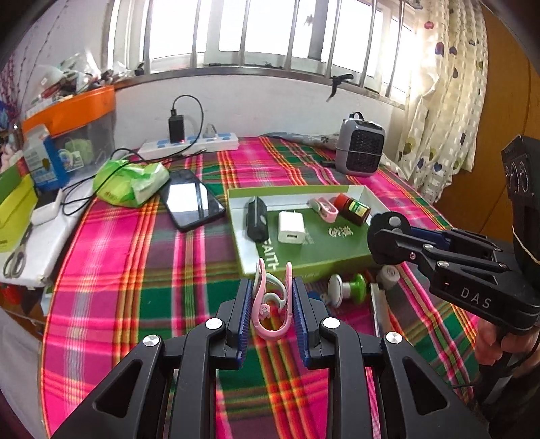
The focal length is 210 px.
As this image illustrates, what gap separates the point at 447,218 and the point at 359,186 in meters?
0.909

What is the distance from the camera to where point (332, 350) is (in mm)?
64

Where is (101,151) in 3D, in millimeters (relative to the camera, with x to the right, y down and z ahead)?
(-449, -209, 391)

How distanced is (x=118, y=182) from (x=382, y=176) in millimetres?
586

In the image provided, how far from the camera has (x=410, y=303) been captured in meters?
0.202

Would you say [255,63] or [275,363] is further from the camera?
[255,63]

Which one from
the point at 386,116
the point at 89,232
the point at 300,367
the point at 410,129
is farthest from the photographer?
the point at 386,116

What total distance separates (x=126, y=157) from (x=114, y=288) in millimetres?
407

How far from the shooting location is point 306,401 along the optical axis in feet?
0.412

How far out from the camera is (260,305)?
109 millimetres

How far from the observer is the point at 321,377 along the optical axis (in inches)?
5.61

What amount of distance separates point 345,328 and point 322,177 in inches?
14.87

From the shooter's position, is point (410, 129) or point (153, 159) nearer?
point (153, 159)

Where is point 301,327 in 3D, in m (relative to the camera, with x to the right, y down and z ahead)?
(0.013, 0.040, 0.077)

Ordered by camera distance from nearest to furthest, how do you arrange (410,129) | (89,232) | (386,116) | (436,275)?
1. (436,275)
2. (89,232)
3. (410,129)
4. (386,116)

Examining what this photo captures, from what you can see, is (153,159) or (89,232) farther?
(153,159)

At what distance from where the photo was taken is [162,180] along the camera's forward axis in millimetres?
302

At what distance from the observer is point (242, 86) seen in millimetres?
483

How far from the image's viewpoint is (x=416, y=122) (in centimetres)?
50.3

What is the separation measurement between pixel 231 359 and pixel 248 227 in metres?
0.186

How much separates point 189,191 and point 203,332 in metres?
0.280

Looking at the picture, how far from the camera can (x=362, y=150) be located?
393mm

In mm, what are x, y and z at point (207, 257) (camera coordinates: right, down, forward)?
(-71, 32, 231)
